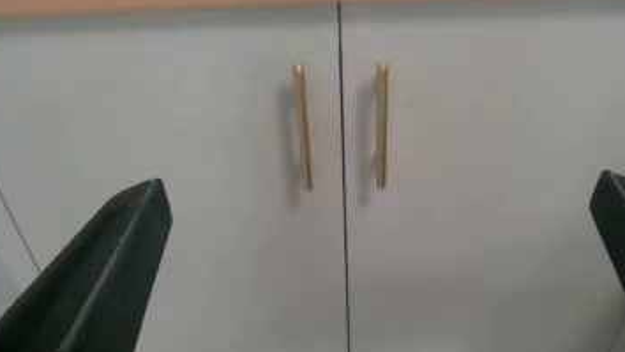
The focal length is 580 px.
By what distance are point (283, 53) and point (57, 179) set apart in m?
0.309

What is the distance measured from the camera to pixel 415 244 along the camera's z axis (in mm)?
727

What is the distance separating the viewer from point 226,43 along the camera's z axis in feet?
1.863

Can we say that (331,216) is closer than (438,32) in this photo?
No

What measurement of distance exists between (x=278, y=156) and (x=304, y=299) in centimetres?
24.3

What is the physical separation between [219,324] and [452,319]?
1.108 feet

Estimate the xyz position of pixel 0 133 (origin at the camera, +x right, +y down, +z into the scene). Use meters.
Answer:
(-0.335, -0.045, 0.638)

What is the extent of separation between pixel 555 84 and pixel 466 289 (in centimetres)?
31.6

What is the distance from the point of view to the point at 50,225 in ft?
2.357

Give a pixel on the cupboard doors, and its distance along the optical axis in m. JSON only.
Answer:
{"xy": [219, 214], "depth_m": 0.701}

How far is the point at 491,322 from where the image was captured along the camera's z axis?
32.18 inches

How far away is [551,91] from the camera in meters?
0.590

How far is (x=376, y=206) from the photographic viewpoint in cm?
68.9

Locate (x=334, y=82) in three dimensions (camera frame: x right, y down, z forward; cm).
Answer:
(2.3, -9.4, 59.0)

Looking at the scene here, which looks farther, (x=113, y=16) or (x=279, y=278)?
(x=279, y=278)

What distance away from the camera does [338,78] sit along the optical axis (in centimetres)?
58.9

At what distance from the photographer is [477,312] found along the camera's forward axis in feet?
2.639

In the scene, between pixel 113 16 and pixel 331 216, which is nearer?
pixel 113 16
